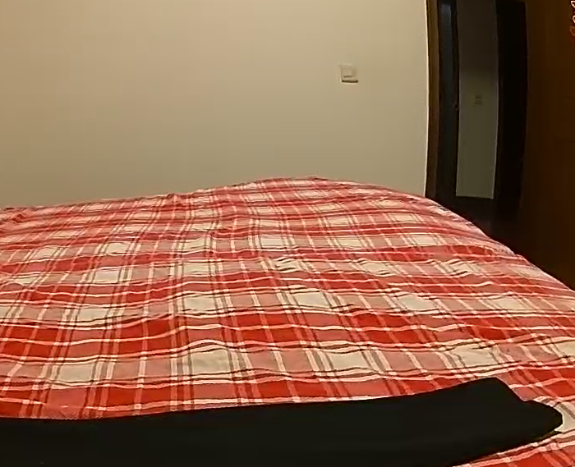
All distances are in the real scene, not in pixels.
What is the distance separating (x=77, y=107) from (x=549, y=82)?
2.562m

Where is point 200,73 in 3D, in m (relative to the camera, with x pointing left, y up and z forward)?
(0.386, 0.782, 2.329)

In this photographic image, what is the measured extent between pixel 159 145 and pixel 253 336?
1905 mm

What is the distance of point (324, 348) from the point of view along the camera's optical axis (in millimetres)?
606

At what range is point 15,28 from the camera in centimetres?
207.3

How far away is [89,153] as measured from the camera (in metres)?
2.299

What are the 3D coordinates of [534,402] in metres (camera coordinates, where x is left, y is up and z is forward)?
(-0.271, -0.163, 0.474)

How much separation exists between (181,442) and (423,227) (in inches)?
34.39

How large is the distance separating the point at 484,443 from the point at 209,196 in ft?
4.111

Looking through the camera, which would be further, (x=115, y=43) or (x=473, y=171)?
(x=473, y=171)

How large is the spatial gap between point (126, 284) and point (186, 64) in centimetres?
174.6

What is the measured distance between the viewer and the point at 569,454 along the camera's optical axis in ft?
1.233

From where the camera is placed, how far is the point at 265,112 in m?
2.433

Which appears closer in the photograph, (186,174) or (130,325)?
(130,325)

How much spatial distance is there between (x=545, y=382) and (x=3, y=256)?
1.044 metres

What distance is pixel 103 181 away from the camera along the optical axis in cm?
234.5

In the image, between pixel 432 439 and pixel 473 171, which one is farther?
pixel 473 171

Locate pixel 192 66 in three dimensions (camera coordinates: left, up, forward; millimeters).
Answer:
(422, 818, 2312)

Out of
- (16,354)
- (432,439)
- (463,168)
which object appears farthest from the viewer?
(463,168)

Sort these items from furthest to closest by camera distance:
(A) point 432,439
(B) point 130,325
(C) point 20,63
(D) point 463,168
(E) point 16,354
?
(D) point 463,168 > (C) point 20,63 > (B) point 130,325 > (E) point 16,354 > (A) point 432,439

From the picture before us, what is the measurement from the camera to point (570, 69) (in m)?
2.400

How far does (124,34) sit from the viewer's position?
86.94 inches

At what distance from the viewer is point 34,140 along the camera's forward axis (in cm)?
222.3
